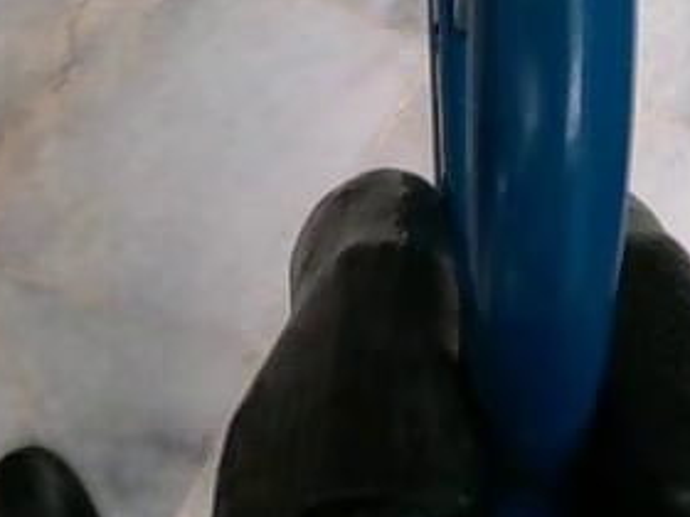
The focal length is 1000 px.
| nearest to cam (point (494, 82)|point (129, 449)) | point (494, 82) |
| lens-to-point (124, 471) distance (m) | 0.657 |
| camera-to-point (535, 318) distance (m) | 0.061 |
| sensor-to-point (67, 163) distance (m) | 0.657 |
